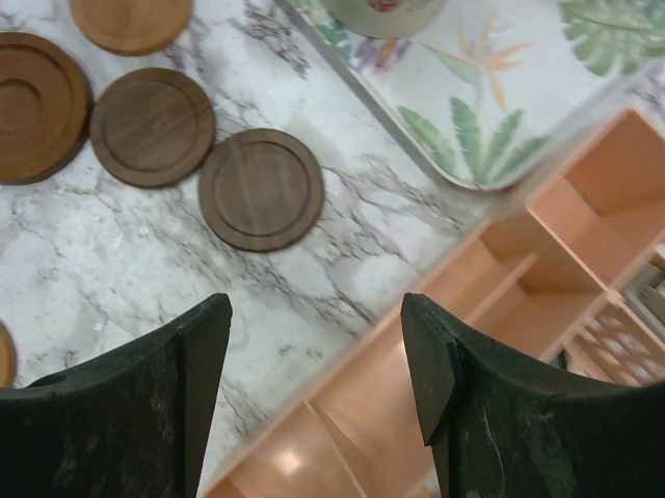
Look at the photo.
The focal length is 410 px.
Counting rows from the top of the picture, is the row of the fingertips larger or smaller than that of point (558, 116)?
Larger

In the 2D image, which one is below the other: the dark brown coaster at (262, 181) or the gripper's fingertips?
The gripper's fingertips

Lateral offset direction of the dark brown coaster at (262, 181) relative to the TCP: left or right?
Left!

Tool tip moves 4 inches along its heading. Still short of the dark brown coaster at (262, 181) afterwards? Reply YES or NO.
YES

